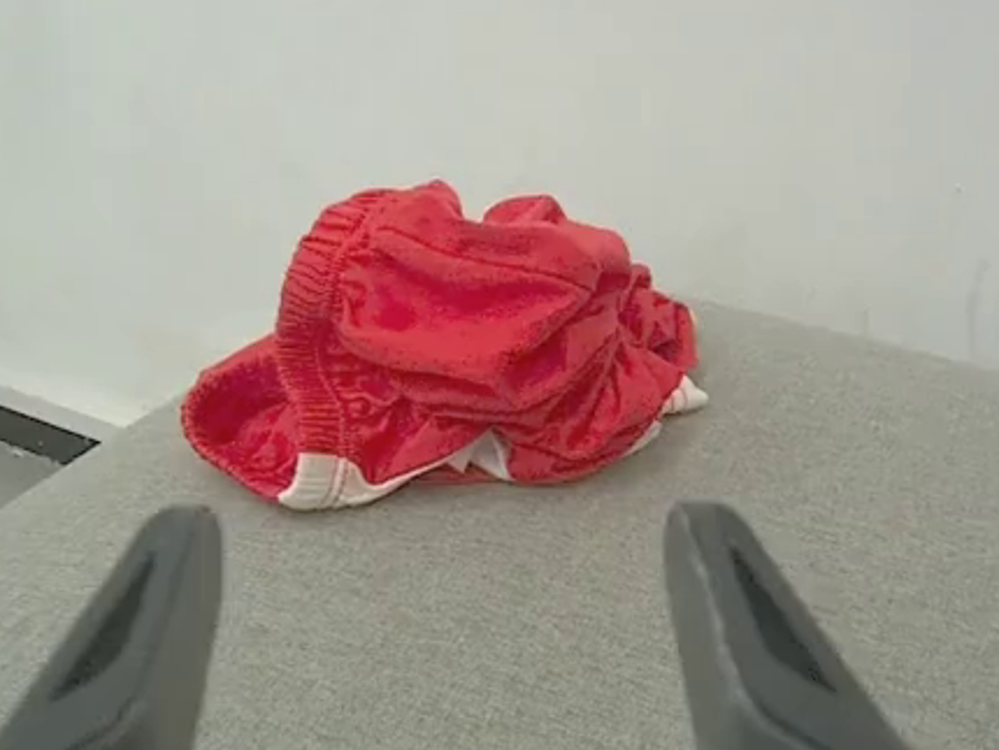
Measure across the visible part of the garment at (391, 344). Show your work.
Real span ≈ 18.1 cm
Endpoints: (215, 366), (688, 309)
Span in pixels = √((688 − 215)² + (366 − 309)²) = 476 px
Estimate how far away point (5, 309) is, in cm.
102.3
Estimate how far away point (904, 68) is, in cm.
59.2
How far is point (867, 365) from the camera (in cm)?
47.2
